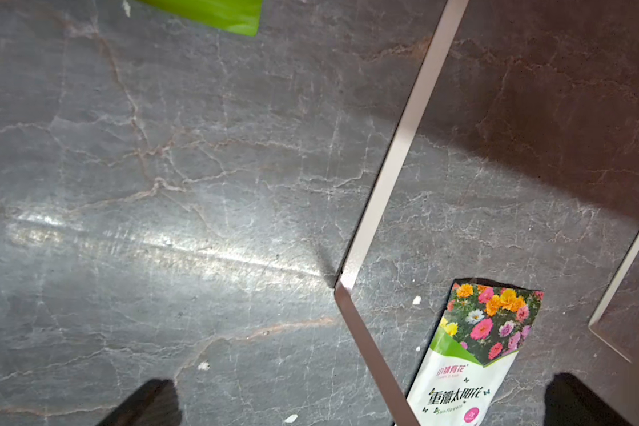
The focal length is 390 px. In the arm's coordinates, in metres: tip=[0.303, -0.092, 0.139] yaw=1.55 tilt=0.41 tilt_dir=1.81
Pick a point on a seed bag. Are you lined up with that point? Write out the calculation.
Seed bag: at (487, 318)
Spot straight below the gripper: (266, 193)
Offset right in the image: about 0.160 m
Offset up in the image: about -0.125 m
Image right, in the arm's axes = (cos(yaw), sin(yaw)) = (cos(1.55), sin(1.55)) = (0.021, 1.000)
Image up, in the arm's axes = (-sin(yaw), cos(yaw)) = (-1.000, 0.021)
Move = offset right * image right + offset up * image up = 0.160 * (0.021, 1.000) + (-0.125) * (-1.000, 0.021) = (0.128, 0.157) m
Target = tip + move = (0.303, -0.092) + (0.128, 0.157) = (0.431, 0.065) m
Length of the move = sqrt(0.128^2 + 0.157^2) = 0.203 m
Lined up (within 0.02 m)? 0.203 >= 0.02, so no
